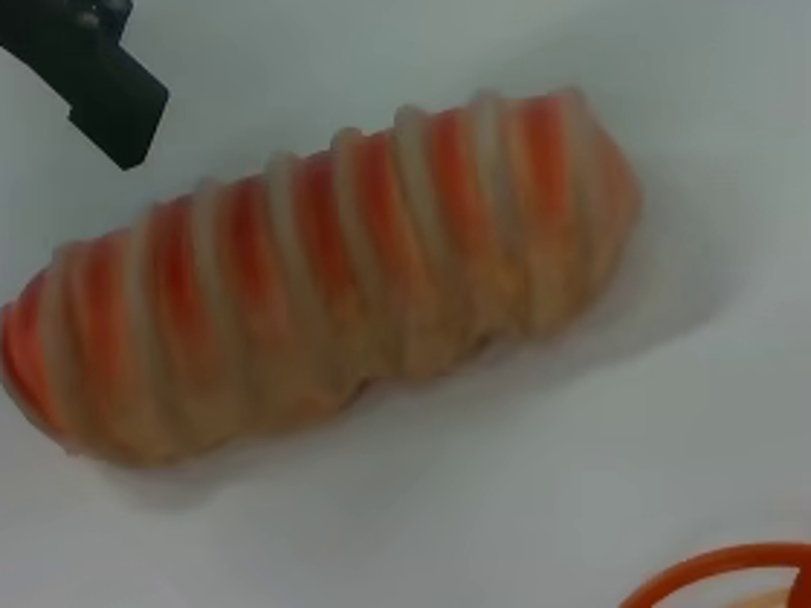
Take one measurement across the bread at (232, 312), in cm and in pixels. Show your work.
Real size: about 14.2 cm
Edges: (12, 394), (629, 167)
Size in pixels = sqrt((629 - 12)^2 + (394 - 167)^2) = 657 px
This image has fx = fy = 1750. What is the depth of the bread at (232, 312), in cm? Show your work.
Distance from the camera = focal length * real size / size in pixels = 1750 * 14.2 / 657 = 37.8 cm
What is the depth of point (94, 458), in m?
0.38
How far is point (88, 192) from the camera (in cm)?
47.5
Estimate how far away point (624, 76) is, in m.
0.43
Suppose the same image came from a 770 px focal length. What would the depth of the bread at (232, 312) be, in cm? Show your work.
Distance from the camera = focal length * real size / size in pixels = 770 * 14.2 / 657 = 16.6 cm
